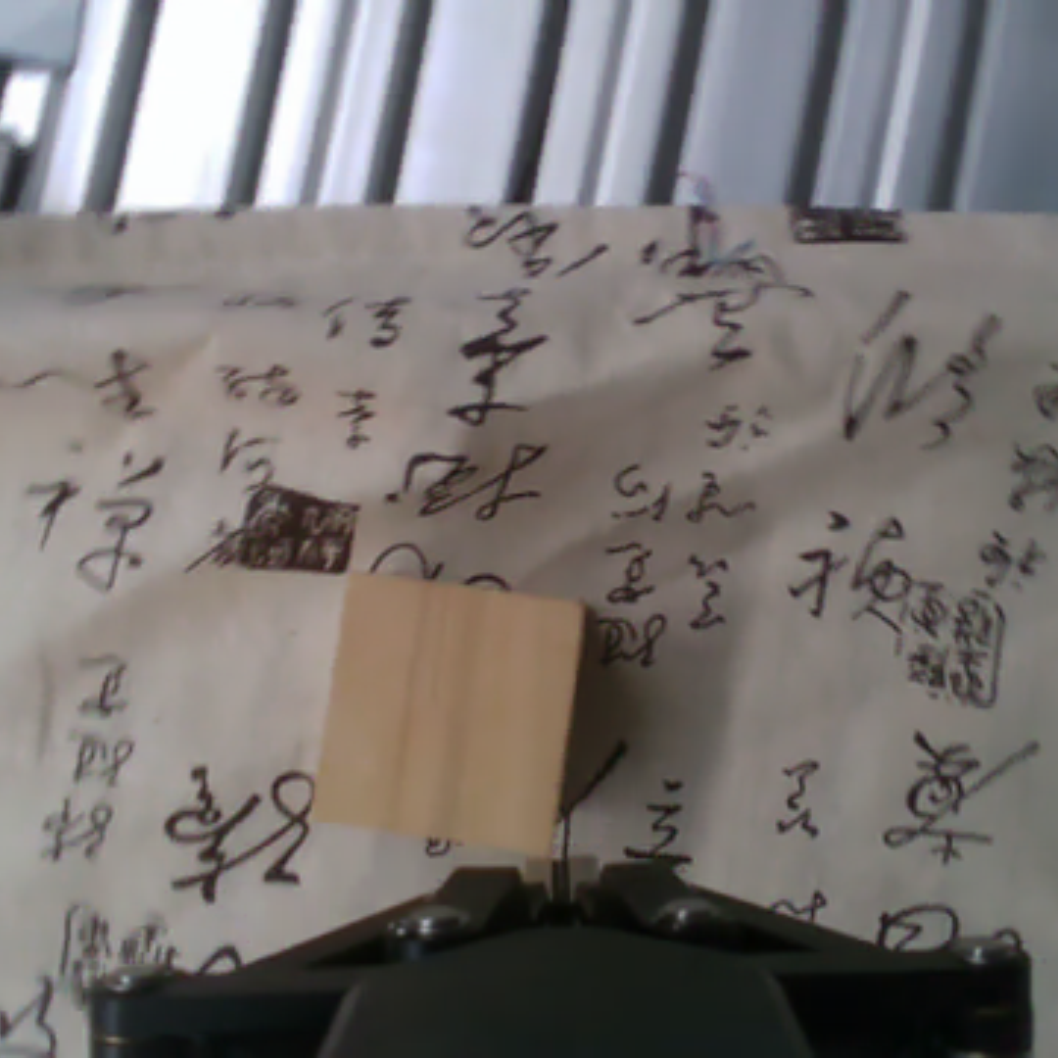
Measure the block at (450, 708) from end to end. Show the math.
Physical span ≈ 5.8 cm
Endpoints: (431, 836), (468, 589)
Span in pixels = sqrt((468 - 431)^2 + (836 - 589)^2) = 250 px
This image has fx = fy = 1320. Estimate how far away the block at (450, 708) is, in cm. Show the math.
Depth = focal length * physical span / span in pixels = 1320 * 5.8 / 250 = 30.6 cm
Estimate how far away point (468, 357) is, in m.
0.33
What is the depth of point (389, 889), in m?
0.37
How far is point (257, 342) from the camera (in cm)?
33.0
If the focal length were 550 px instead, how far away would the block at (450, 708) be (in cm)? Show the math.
Depth = focal length * physical span / span in pixels = 550 * 5.8 / 250 = 12.8 cm
